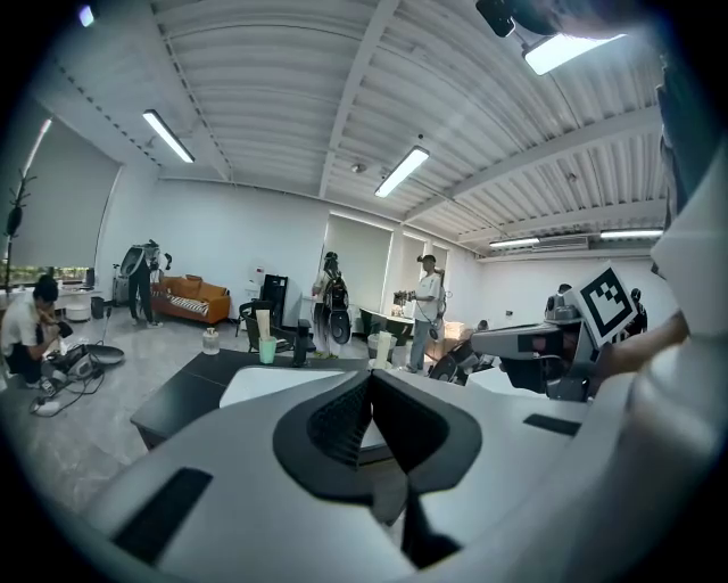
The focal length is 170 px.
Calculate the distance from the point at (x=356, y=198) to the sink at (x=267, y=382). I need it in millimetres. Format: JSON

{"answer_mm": 3488}

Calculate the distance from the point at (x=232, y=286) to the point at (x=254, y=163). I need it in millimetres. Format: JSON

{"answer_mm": 2207}

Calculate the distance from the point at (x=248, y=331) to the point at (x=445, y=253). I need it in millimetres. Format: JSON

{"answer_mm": 4763}

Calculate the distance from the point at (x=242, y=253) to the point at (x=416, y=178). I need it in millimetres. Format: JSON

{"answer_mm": 3248}

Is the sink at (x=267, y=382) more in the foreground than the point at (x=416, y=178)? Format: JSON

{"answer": true}

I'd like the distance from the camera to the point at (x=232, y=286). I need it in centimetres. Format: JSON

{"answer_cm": 270.7}

